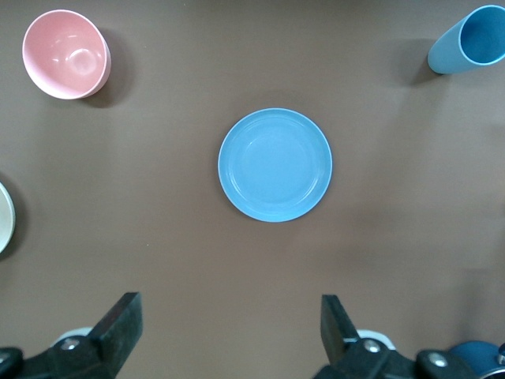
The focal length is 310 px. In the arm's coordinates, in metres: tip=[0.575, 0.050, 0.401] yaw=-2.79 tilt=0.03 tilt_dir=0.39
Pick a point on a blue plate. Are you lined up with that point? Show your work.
Blue plate: at (274, 163)
Spot straight below the gripper: (253, 198)
Error right in the picture ≈ 0.037 m
Error up in the picture ≈ 0.062 m
Picture right, in the arm's axes = (cos(yaw), sin(yaw)) = (cos(-2.79), sin(-2.79)) = (-0.939, -0.344)
Picture up, in the arm's axes = (-sin(yaw), cos(yaw)) = (0.344, -0.939)
Move = error right × picture right + error up × picture up = 0.037 × (-0.939, -0.344) + 0.062 × (0.344, -0.939) = (-0.013, -0.071) m
Goal = tip + move = (0.575, 0.050) + (-0.013, -0.071) = (0.562, -0.021) m
Length of the move = √((-0.013)² + (-0.071)²) = 0.072 m
Lined up (within 0.02 m)? 0.072 ≥ 0.02, so no
